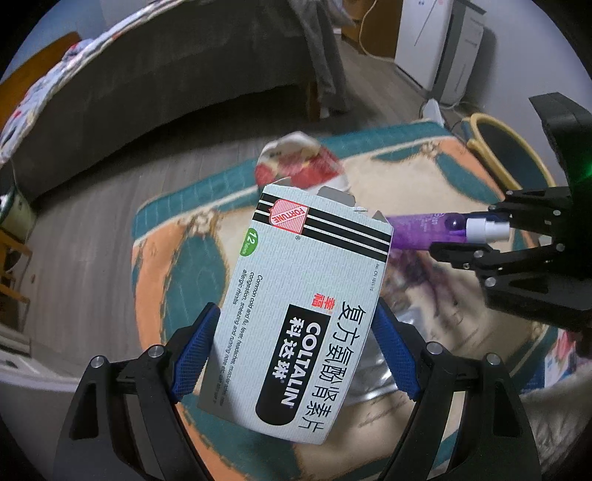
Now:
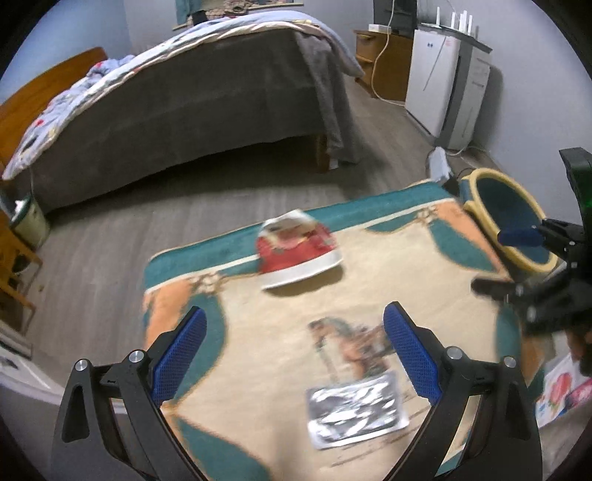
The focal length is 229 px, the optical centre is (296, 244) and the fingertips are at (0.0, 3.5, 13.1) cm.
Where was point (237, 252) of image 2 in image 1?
[232, 186]
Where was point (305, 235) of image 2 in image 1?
[309, 159]
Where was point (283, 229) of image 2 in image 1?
[284, 155]
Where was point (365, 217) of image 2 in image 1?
[370, 146]
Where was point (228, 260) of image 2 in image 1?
[223, 195]
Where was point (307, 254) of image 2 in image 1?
[312, 179]
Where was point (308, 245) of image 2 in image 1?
[313, 170]
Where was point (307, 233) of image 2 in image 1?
[311, 157]
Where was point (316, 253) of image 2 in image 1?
[323, 178]
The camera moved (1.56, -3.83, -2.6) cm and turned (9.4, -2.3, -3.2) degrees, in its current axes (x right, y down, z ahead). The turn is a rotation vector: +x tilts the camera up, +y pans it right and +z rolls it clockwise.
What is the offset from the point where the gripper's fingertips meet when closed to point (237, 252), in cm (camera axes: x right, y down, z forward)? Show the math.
In image 1: (232, 186)
Lens distortion: too large to triangulate
Estimated depth ≈ 28.4 cm
Right of the camera ≈ -7.5 cm
Down from the camera ≈ 1.0 cm
From the fingertips = (right, down, depth) - fingertips = (-7.5, 1.0, 28.4) - (0.0, 3.5, 13.1) = (-7.5, -2.5, 15.3) cm
If I closed now, would that point be between the fingertips? no
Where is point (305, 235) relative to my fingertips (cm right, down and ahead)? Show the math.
In image 1: (309, 159)
Lens distortion: too large to triangulate
Estimated depth ≈ 26.1 cm
Right of the camera = (x - centre x) × depth / focal length = (305 - 296) × 26.1 / 229 = 1.0 cm
Down from the camera = (y - centre y) × depth / focal length = (235 - 244) × 26.1 / 229 = -1.0 cm
From the fingertips = (right, down, depth) - fingertips = (1.0, -1.0, 26.1) - (0.0, 3.5, 13.1) = (1.0, -4.5, 13.0) cm
If I closed now, would that point be between the fingertips? no
